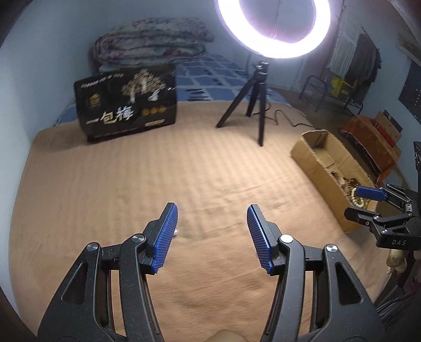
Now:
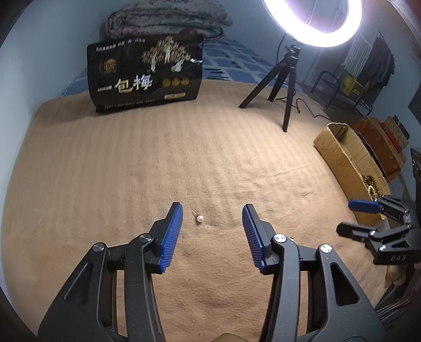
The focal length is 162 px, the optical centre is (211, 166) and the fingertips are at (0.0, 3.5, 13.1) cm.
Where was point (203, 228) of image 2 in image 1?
[178, 240]
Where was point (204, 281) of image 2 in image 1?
[180, 285]
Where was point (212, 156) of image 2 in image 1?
[187, 177]
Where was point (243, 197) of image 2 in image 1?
[213, 212]
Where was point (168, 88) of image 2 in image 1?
[148, 116]
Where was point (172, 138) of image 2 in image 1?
[152, 163]
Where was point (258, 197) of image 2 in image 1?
[228, 211]
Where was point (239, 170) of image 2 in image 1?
[211, 188]
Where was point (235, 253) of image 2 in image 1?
[206, 261]
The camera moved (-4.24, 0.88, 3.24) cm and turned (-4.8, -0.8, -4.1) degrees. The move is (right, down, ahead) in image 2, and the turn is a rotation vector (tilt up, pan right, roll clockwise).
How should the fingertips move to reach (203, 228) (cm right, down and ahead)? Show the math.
Match in image 1: (178, 240)
Lens distortion: too large to triangulate
Estimated depth ≈ 18.9 cm
Right of the camera ≈ -0.9 cm
Down from the camera ≈ 7.7 cm
From the fingertips = (right, down, depth) - fingertips = (-0.9, 7.7, 18.9) - (0.0, 3.5, 13.1) = (-0.9, 4.2, 5.8) cm
If I closed now, would that point be between the fingertips? no
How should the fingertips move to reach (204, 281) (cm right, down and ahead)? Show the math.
Match in image 1: (180, 285)
Lens distortion: too large to triangulate
Estimated depth ≈ 14.9 cm
Right of the camera ≈ -0.8 cm
Down from the camera ≈ 13.0 cm
From the fingertips = (right, down, depth) - fingertips = (-0.8, 13.0, 14.9) - (0.0, 3.5, 13.1) = (-0.8, 9.5, 1.8) cm
If I closed now, would that point be between the fingertips? no
